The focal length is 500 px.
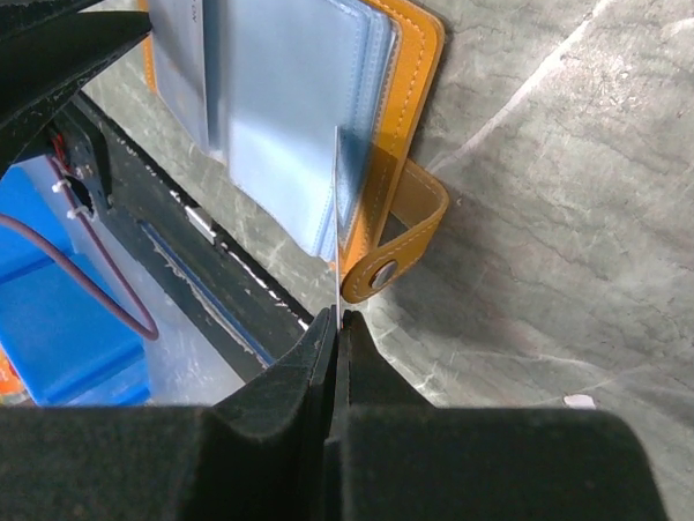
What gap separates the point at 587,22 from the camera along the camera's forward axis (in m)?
0.098

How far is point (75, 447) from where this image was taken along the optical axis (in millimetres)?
32

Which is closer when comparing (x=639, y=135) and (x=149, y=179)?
(x=639, y=135)

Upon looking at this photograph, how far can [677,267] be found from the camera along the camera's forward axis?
10.7 centimetres

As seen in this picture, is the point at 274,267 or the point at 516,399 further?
the point at 274,267

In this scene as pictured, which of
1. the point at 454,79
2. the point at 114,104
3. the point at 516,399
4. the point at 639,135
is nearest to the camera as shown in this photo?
the point at 639,135

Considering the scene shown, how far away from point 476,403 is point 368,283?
0.070 metres

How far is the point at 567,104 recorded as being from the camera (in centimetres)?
10.9

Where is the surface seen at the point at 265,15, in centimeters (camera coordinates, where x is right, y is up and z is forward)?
(-2.5, 7.4, 15.1)

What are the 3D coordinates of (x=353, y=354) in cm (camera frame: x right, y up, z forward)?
(0.2, -1.9, 10.4)

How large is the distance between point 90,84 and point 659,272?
343 mm

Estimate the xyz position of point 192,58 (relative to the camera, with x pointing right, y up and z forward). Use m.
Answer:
(-0.059, 0.077, 0.190)

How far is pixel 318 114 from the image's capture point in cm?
15.2

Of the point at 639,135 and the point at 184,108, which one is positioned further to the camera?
the point at 184,108

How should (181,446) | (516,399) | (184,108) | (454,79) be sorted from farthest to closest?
(184,108) > (516,399) > (454,79) > (181,446)

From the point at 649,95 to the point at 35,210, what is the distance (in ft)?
2.090

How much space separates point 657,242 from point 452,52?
0.215 ft

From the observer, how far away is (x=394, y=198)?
6.17 inches

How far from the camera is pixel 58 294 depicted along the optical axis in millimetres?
542

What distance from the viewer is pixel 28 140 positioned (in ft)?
0.624

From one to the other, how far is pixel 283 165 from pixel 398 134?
0.054m

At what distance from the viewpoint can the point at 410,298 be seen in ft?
0.596

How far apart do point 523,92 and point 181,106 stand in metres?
0.157
